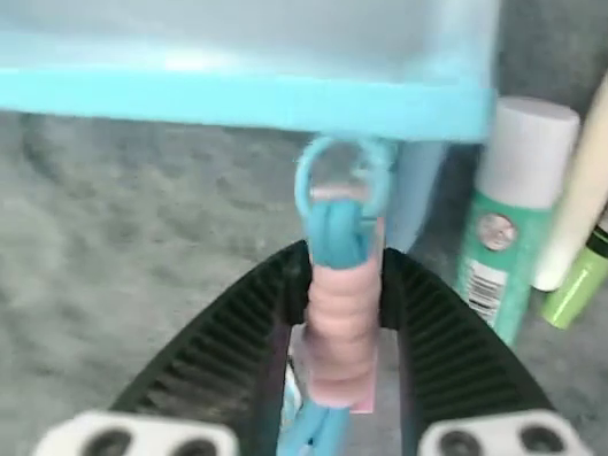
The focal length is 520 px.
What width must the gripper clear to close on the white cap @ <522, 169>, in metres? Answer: 0.021 m
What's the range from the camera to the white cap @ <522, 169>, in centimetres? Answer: 13.9 cm
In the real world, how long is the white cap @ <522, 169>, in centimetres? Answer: 3.0 cm
